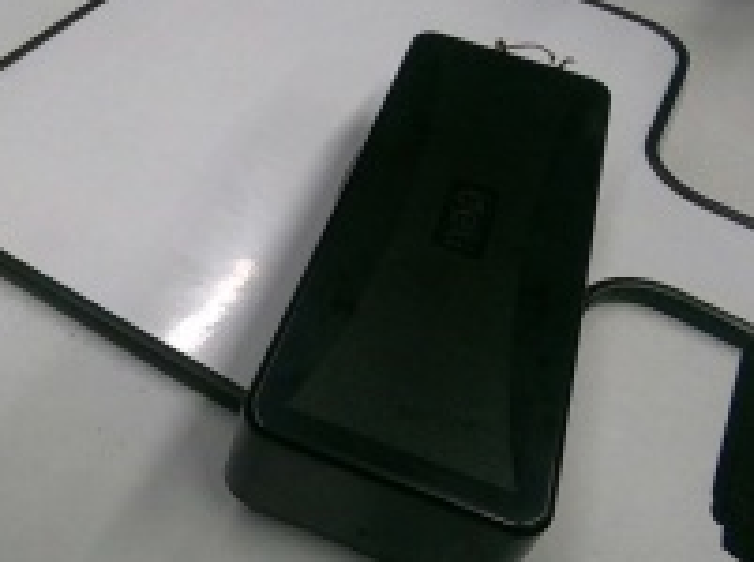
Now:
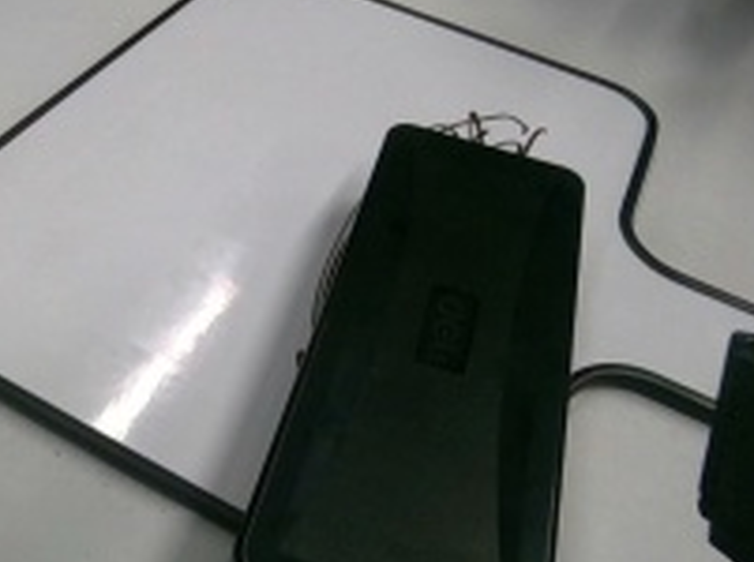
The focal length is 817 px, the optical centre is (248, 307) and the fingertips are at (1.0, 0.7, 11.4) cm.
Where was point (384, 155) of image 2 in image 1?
[408, 62]
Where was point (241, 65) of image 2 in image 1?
out of view
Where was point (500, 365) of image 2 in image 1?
[518, 252]
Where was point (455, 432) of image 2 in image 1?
[470, 311]
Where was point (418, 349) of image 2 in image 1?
[435, 234]
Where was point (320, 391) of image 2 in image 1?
[335, 267]
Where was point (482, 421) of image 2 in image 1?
[497, 303]
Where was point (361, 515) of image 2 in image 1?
[372, 379]
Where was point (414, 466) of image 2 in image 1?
[427, 338]
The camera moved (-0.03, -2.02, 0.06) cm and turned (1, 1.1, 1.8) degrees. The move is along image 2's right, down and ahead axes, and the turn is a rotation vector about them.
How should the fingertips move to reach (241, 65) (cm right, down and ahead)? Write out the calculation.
Match in image 1: out of view, so can't triangulate
Depth ≈ 26.4 cm
Right of the camera = (x − centre x) × depth / focal length = (241 − 248) × 26.4 / 817 = -0.2 cm
Down from the camera = (y − centre y) × depth / focal length = (65 − 307) × 26.4 / 817 = -7.8 cm
Offset = (right, down, depth) − fingertips = (-0.2, -7.8, 26.4) − (1.0, 0.7, 11.4) = (-1.2, -8.5, 15.0) cm
Would closing now pinch that exact spot? no
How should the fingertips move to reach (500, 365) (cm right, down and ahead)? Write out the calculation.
Match in image 1: (518, 252)
Lens distortion: small
Without the rotation = (518, 252) rotated by (-1, -1.1, -1.8) degrees = (499, 258)
Parallax in y = 258 − 365 = -107 px
Pixels from centre = 258 − 307 = -49 px
Depth = (focal length × move down − pixels from centre × move ahead) / parallax = (817 × (-2.02) − (-49) × 0.06) / (-107) = (-1650.34 − (-2.94)) / (-107) = -1647.4 / (-107) = 15.4 cm
Right of the camera = (x − centre x) × depth / focal length = (500 − 248) × 15.4 / 817 = 4.8 cm
Down from the camera = (y − centre y) × depth / focal length = (365 − 307) × 15.4 / 817 = 1.1 cm
Offset = (right, down, depth) − fingertips = (4.8, 1.1, 15.4) − (1.0, 0.7, 11.4) = (3.8, 0.4, 4.0) cm
Would closing now pinch that exact spot? no
